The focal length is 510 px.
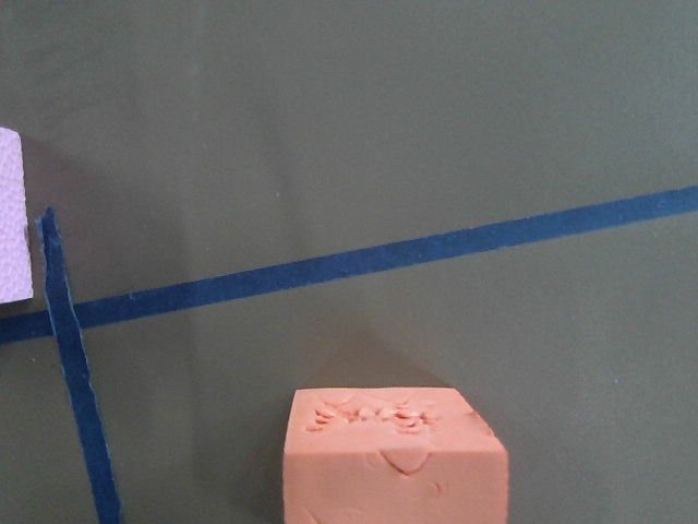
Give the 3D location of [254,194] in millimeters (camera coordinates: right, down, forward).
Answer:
(-35, -26, 188)

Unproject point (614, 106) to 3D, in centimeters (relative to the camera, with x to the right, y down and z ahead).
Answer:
(10.1, -6.0, 19.3)

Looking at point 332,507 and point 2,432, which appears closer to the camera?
point 332,507

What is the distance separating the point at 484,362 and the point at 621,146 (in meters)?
0.10

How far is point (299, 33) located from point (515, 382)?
0.508ft

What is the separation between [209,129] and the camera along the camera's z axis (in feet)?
0.61

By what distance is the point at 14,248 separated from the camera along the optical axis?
17.6 cm

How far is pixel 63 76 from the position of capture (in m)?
0.18

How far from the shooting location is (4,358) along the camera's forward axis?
187 millimetres

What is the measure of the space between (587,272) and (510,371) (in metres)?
0.05

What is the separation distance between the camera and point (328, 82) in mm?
187

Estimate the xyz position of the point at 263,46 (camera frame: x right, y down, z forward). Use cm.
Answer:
(-3.2, -8.0, 18.6)

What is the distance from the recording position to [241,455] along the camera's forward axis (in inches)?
7.62

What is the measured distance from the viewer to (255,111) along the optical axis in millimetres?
187

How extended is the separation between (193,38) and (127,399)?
0.14m

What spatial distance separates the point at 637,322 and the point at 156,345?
0.18 meters

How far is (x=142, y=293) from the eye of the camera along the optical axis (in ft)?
0.62

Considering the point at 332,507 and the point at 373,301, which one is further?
the point at 373,301

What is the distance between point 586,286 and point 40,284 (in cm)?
20.5

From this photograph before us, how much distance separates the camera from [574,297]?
19.6 cm

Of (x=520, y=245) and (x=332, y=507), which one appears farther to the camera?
(x=520, y=245)
